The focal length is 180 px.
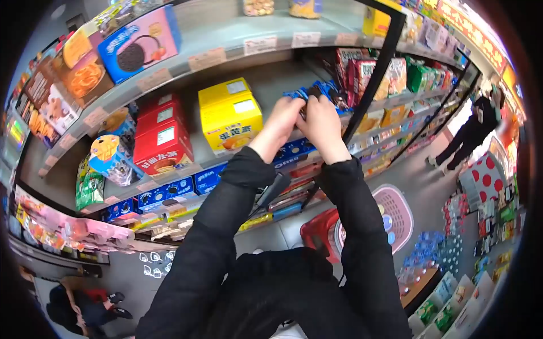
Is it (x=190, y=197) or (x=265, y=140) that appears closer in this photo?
(x=265, y=140)

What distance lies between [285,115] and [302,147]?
0.786 feet

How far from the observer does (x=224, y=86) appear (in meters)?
0.330

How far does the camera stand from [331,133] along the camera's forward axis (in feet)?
0.944

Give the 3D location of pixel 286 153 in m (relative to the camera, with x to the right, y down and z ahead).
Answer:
(0.044, -0.045, 0.499)

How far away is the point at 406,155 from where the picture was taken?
149.2 centimetres

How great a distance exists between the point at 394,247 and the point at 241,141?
0.871 m

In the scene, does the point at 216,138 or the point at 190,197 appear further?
the point at 190,197

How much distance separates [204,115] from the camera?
0.296 m

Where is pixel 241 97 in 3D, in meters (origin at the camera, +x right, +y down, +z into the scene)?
(-0.058, -0.138, 0.312)

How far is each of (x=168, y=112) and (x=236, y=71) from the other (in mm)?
299

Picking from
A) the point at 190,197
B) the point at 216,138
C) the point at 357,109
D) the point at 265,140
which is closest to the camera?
the point at 265,140

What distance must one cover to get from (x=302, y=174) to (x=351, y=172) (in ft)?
1.250

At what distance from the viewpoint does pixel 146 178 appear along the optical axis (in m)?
0.339

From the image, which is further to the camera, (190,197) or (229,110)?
(190,197)

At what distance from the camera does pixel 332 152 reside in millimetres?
283

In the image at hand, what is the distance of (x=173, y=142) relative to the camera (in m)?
0.271

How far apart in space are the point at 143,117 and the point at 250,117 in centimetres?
25.1

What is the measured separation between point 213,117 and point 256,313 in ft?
1.047

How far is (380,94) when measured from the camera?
0.371m

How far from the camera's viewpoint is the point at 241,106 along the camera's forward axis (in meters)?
0.300

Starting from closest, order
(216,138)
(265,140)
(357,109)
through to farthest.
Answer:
(265,140), (216,138), (357,109)

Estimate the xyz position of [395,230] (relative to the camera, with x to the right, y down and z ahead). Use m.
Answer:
(0.671, 0.333, 0.723)
